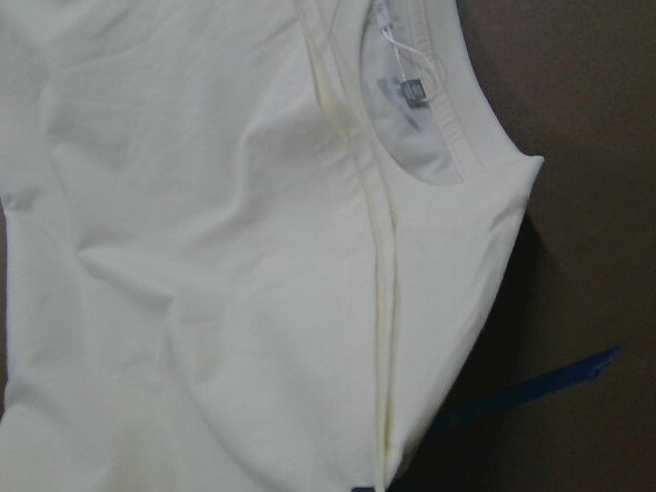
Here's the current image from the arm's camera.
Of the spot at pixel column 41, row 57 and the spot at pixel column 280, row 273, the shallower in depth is the spot at pixel column 280, row 273.
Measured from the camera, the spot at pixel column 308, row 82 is 297 mm away.
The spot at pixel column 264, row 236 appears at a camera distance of 306 mm.
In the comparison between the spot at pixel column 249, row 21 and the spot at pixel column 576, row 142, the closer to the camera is the spot at pixel column 576, row 142.
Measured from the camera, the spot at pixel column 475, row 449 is 273 mm away.
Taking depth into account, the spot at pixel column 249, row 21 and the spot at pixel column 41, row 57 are 168 mm apart.
